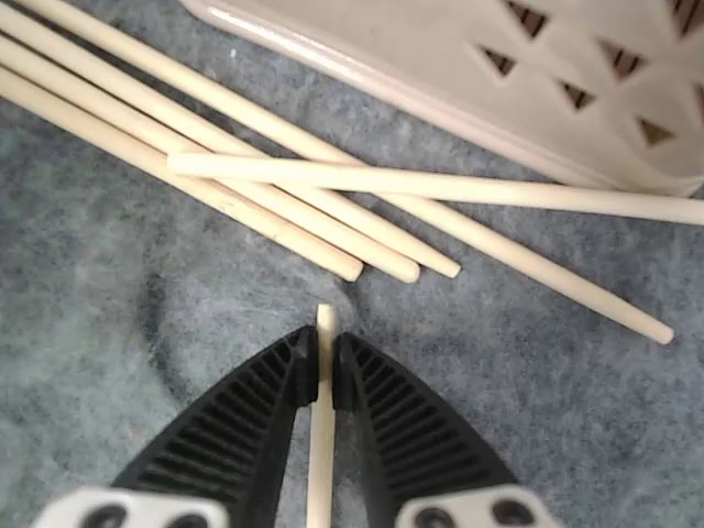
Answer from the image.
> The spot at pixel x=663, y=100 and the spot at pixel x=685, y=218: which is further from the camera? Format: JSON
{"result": "spot at pixel x=685, y=218"}
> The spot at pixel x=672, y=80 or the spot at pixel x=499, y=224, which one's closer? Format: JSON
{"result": "spot at pixel x=672, y=80"}
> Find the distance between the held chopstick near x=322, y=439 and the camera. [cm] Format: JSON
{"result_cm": 12.0}
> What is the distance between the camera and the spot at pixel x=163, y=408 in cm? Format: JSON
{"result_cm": 12.3}
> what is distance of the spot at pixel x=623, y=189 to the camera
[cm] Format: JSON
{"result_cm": 12.1}
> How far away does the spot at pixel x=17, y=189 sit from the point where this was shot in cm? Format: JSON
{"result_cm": 12.4}
